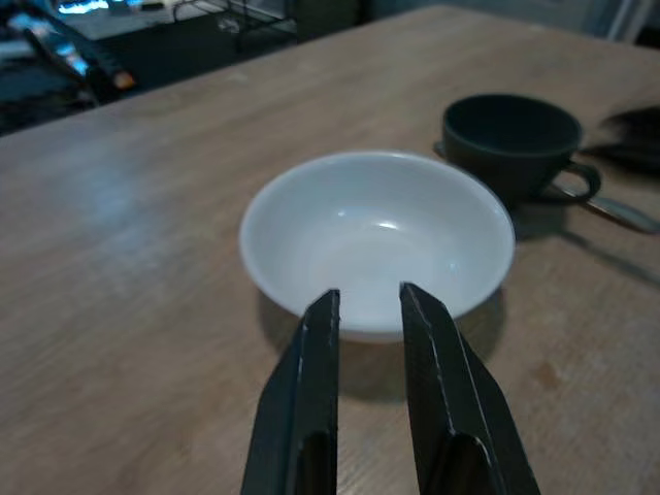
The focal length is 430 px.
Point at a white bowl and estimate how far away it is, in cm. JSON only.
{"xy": [361, 222], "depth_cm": 30.0}
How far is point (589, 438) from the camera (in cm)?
19.7
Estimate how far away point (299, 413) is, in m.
0.07
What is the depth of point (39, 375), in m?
0.23
